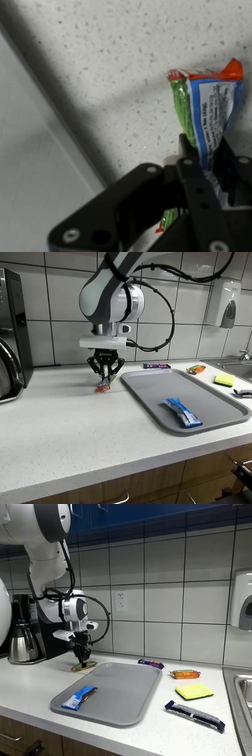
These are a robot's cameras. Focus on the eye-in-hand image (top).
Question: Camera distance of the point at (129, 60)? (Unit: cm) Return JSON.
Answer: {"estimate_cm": 16.5}

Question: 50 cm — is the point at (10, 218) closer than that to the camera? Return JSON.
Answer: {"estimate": true}

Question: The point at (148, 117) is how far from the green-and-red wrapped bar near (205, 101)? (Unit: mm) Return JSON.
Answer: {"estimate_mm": 53}

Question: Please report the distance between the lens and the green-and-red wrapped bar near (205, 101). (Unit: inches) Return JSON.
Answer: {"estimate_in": 5.3}

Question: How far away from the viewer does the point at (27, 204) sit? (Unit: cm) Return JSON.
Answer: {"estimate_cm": 21.5}

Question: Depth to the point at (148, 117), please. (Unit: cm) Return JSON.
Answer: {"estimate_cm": 17.9}

